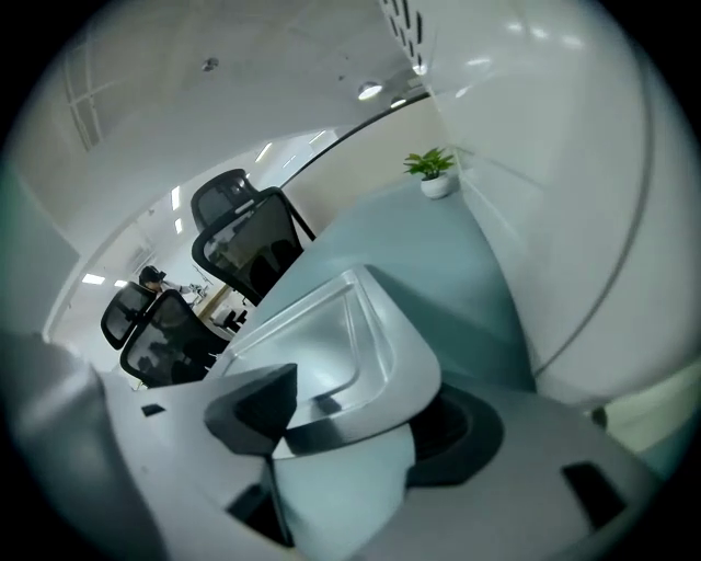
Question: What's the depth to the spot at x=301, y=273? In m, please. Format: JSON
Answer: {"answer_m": 0.370}

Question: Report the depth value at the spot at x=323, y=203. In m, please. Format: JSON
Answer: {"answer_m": 0.779}

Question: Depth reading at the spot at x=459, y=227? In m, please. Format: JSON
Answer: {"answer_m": 0.204}

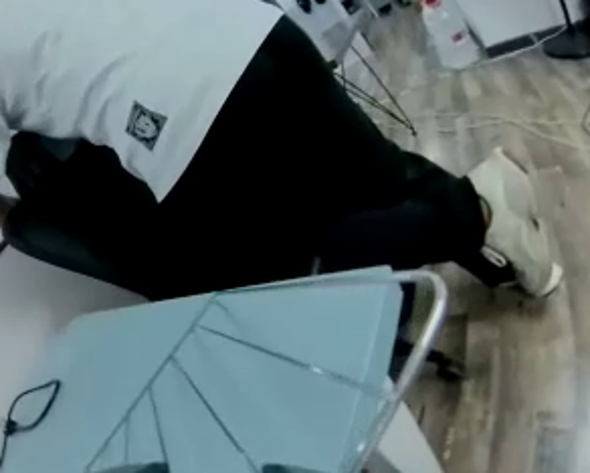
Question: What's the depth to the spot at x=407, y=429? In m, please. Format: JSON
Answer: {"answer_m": 0.244}

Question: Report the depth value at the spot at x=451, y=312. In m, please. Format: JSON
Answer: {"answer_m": 0.966}

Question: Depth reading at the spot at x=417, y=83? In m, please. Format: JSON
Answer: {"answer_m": 2.365}

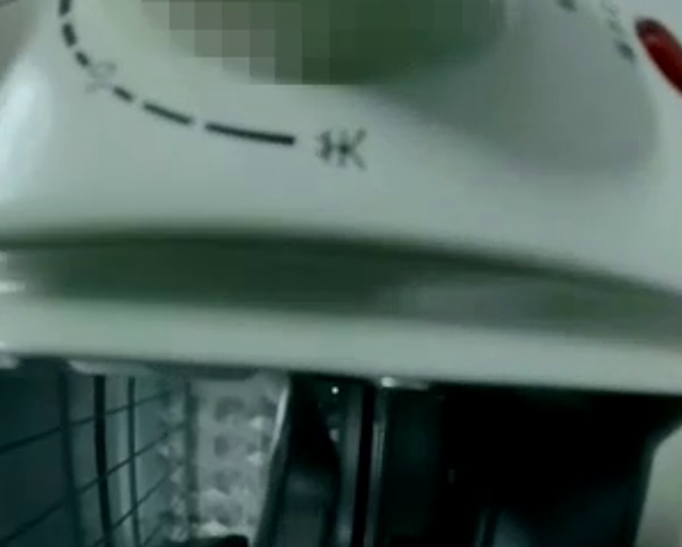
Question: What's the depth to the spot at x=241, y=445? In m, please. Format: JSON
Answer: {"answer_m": 0.251}

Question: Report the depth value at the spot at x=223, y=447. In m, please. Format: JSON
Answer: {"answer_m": 0.250}

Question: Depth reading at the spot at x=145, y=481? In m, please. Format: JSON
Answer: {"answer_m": 0.236}

